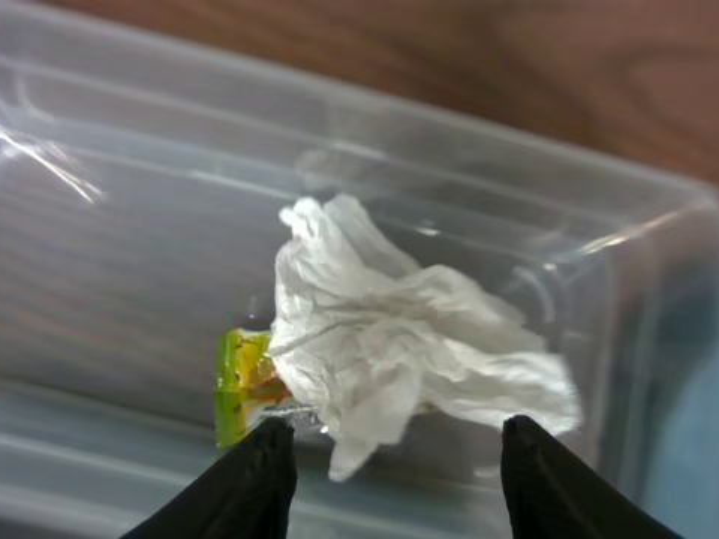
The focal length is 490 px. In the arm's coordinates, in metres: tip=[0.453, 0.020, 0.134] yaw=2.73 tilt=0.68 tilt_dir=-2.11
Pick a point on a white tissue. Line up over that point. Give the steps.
White tissue: at (397, 342)
Where the gripper would land: (364, 411)
Gap right in the image ~ 0.013 m
Gap up in the image ~ 0.026 m
Image right, in the arm's axes = (cos(yaw), sin(yaw)) = (cos(2.73), sin(2.73)) = (-0.916, 0.400)
Image up, in the arm's axes = (-sin(yaw), cos(yaw)) = (-0.400, -0.916)
Move = gap right * image right + gap up * image up = 0.013 * (-0.916, 0.400) + 0.026 * (-0.400, -0.916) = (-0.022, -0.019) m
Goal = tip + move = (0.453, 0.020) + (-0.022, -0.019) = (0.431, 0.001) m
Length of the move = sqrt((-0.022)**2 + (-0.019)**2) = 0.029 m
Lined up to begin with (within 0.02 m)? 0.029 >= 0.02, so no
